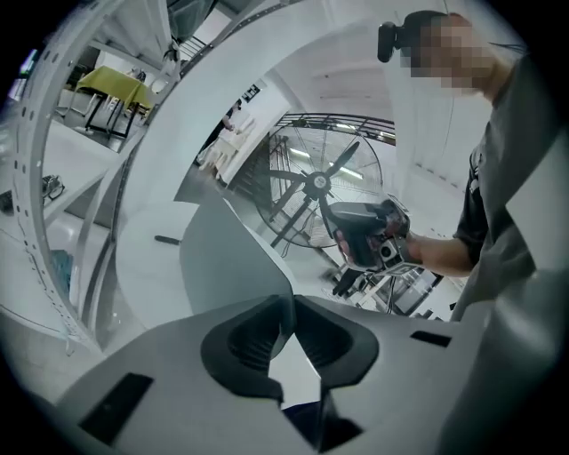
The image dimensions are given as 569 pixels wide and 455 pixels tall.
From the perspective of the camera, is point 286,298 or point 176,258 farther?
point 176,258

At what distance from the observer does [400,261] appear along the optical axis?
0.553ft

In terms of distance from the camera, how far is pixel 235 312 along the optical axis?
0.074m

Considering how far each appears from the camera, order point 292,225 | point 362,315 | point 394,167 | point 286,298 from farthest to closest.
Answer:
point 394,167
point 292,225
point 286,298
point 362,315

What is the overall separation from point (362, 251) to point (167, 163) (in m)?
0.676

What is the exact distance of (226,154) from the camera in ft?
7.766

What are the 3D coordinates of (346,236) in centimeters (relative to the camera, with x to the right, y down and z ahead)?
(10.5, 1.4, 21.4)

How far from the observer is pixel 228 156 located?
2.414 meters

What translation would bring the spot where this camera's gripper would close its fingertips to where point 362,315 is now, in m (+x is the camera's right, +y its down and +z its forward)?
(0.039, -0.001, -0.044)

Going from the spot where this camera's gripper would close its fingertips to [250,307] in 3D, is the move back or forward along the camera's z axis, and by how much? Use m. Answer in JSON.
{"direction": "back", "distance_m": 0.028}

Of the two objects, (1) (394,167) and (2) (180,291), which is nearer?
(2) (180,291)

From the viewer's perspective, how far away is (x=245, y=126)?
249.5 cm

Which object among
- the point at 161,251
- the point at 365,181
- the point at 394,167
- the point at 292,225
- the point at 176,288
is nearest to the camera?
the point at 176,288

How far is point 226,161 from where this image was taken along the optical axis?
98.46 inches

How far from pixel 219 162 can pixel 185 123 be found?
2723 millimetres

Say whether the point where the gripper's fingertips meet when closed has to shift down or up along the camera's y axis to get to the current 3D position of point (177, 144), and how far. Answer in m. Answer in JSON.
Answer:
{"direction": "up", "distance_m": 0.369}

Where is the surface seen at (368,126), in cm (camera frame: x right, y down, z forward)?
(214.2, -257.6, 257.9)

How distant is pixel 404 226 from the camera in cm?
18.5

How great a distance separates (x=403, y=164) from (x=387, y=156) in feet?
1.524

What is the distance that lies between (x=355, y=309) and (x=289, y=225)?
0.835 metres

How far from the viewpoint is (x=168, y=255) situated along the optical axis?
0.672 ft

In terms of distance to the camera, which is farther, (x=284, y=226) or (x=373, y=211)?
(x=284, y=226)

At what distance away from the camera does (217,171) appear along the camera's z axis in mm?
2630

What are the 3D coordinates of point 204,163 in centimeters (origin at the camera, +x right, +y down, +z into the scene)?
(-160.9, -131.4, 235.2)

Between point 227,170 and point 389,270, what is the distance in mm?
2833

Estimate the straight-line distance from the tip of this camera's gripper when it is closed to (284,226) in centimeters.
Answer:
80.3

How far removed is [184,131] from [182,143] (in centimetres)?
4.8
